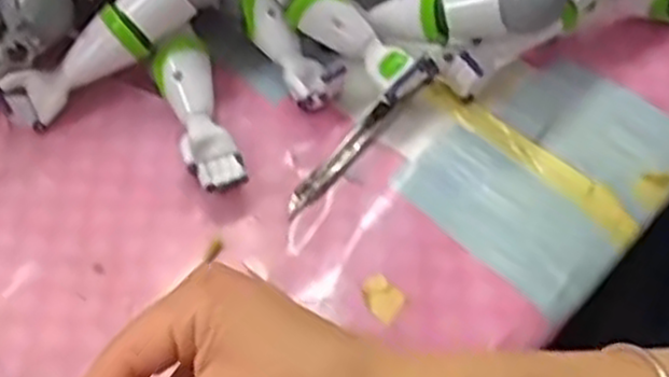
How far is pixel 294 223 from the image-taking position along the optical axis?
416 mm

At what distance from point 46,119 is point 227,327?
21.1 centimetres

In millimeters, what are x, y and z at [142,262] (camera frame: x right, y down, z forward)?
(-91, 35, 397)

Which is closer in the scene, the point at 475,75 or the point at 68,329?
the point at 68,329

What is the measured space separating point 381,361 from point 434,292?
4.44 inches

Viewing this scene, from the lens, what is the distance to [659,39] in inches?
19.43

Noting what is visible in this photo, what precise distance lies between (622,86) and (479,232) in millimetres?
132

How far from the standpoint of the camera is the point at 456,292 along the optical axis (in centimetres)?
39.4

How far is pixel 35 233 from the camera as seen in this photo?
0.406m

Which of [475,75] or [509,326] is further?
[475,75]

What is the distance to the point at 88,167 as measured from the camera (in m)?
0.435

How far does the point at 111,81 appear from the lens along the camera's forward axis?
47.2 cm

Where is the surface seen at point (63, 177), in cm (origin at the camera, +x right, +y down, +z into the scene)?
(-14.0, -0.6, 42.9)

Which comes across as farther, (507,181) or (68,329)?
(507,181)

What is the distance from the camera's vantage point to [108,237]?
406mm

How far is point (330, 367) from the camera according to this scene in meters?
0.280

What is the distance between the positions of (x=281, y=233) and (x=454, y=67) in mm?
132

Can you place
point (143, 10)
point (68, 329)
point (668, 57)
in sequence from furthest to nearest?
point (668, 57) > point (143, 10) > point (68, 329)

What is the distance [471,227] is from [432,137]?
58mm

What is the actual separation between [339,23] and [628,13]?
17.7 cm

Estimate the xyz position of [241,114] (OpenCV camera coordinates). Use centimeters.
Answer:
(-5.1, -4.0, 45.8)

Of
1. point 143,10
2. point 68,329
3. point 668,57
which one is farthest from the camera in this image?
point 668,57

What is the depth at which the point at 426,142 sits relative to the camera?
1.456 feet
